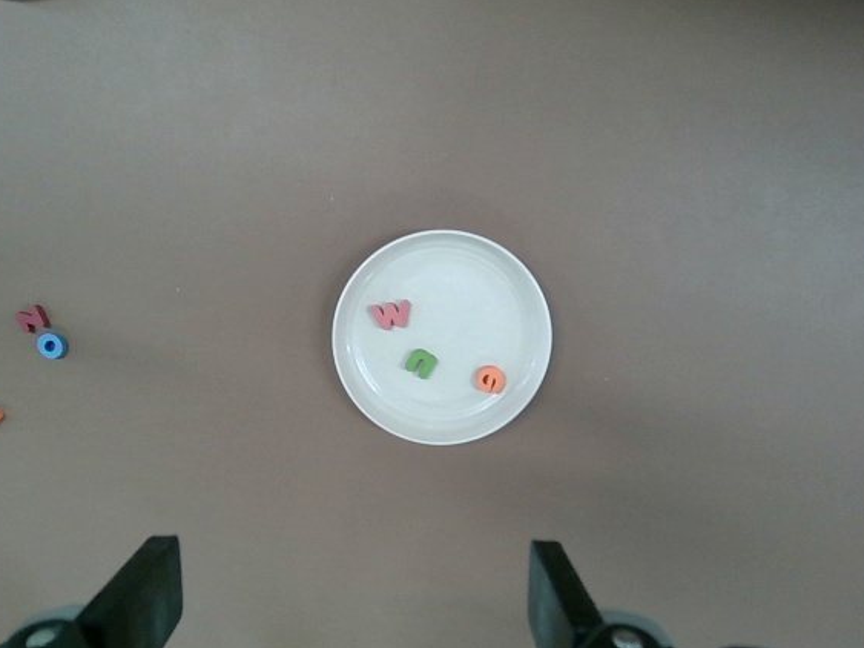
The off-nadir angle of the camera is 10 deg.
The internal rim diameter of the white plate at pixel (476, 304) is 18.7 centimetres.
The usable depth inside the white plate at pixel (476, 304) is 1.9 centimetres.
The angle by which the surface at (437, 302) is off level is 2 deg.
